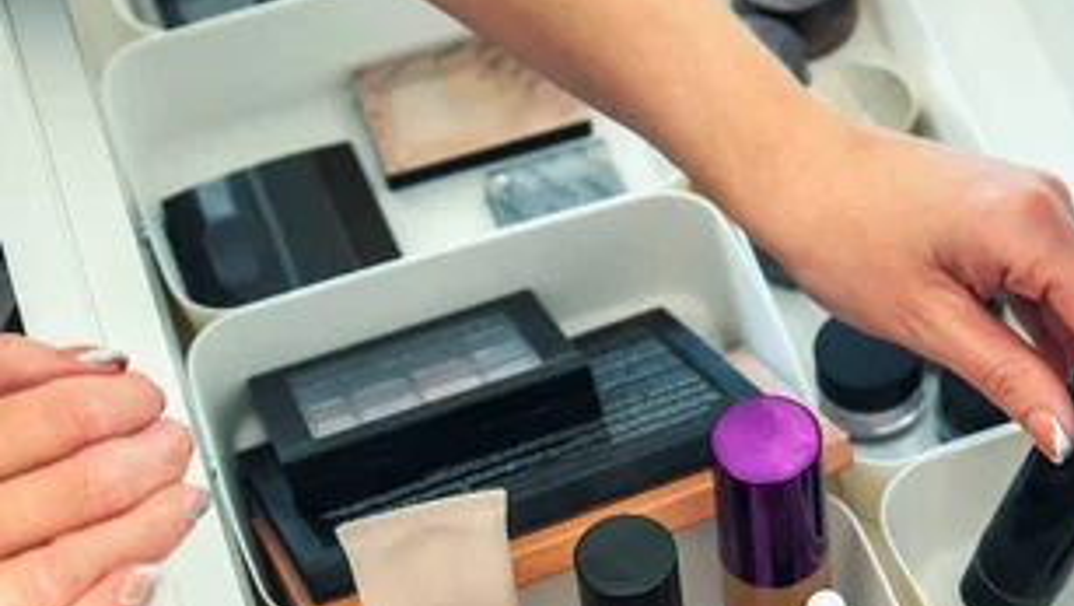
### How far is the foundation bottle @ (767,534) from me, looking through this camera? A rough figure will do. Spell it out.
One hundred eleven centimetres.

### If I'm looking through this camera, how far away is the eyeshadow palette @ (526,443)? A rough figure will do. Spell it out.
One hundred eighteen centimetres.

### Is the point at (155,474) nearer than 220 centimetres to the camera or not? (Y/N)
Y.

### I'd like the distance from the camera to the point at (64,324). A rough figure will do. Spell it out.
One hundred fourteen centimetres.

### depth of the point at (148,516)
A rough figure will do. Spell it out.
One hundred nine centimetres.

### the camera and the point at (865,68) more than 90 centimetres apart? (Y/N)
Y.

